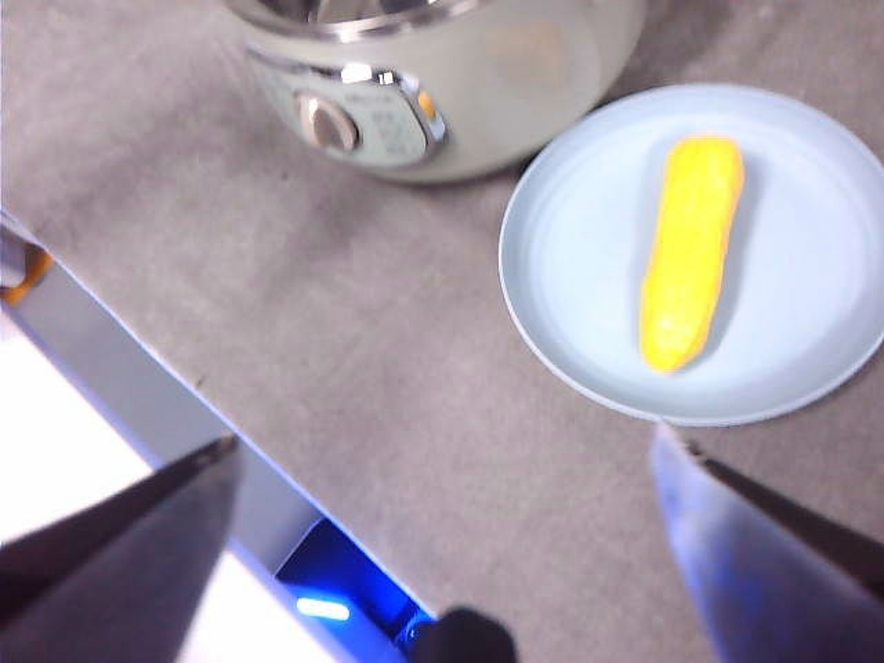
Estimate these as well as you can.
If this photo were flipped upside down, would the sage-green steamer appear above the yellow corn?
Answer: no
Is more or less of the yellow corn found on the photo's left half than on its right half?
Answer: less
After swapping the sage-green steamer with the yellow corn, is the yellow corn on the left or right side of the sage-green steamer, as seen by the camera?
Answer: left
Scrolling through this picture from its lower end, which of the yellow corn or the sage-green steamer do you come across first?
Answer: the yellow corn
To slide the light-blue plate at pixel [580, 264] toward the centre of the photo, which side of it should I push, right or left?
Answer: right
